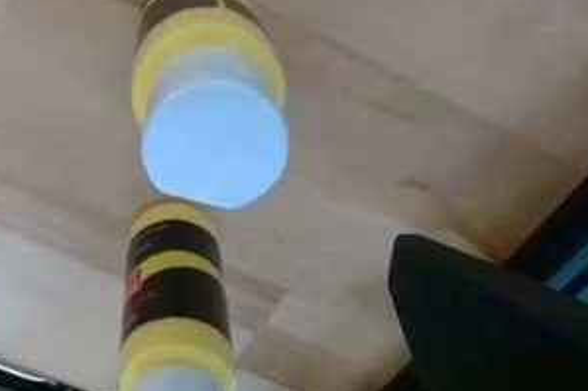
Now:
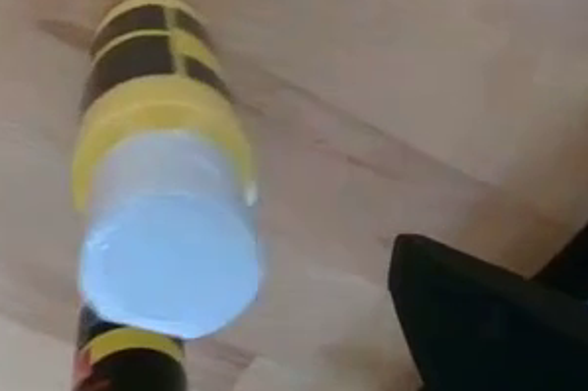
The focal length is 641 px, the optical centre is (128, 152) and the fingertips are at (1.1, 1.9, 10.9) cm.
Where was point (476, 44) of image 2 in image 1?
out of view
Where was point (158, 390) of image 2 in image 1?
[200, 298]
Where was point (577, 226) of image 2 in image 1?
[587, 169]
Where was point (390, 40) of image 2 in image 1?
out of view
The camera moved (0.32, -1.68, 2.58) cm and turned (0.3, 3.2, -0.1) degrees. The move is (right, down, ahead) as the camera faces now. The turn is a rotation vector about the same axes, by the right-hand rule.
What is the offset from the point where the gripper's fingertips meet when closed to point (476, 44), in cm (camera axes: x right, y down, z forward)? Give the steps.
Same point in image 1: out of view, so can't triangulate
Estimated depth ≈ 17.7 cm
Right of the camera = (x - centre x) * depth / focal length = (476 - 128) * 17.7 / 641 = 9.6 cm
Down from the camera = (y - centre y) * depth / focal length = (44 - 152) * 17.7 / 641 = -3.0 cm
Offset = (right, down, depth) - fingertips = (9.6, -3.0, 17.7) - (1.1, 1.9, 10.9) = (8.5, -4.9, 6.8) cm
Between the fingers? no
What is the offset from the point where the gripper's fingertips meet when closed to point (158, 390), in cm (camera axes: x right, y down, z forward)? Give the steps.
Same point in image 1: (200, 298)
Lens distortion: small
With the camera's turn undone = (200, 298) rotated by (-0.3, -3.2, 0.1) degrees = (164, 301)
Disparity in y = 301 - 390 = -89 px
Pixels from centre = 301 - 152 = 149 px
Depth = (focal length * move down - pixels from centre * move ahead) / disparity = (641 * (-1.68) - 149 * 2.58) / (-89) = (-1076.88 - 384.42) / (-89) = -1461.3 / (-89) = 16.4 cm
Right of the camera = (x - centre x) * depth / focal length = (158 - 128) * 16.4 / 641 = 0.8 cm
Down from the camera = (y - centre y) * depth / focal length = (390 - 152) * 16.4 / 641 = 6.1 cm
Offset = (right, down, depth) - fingertips = (0.8, 6.1, 16.4) - (1.1, 1.9, 10.9) = (-0.3, 4.2, 5.5) cm
Between the fingers? no
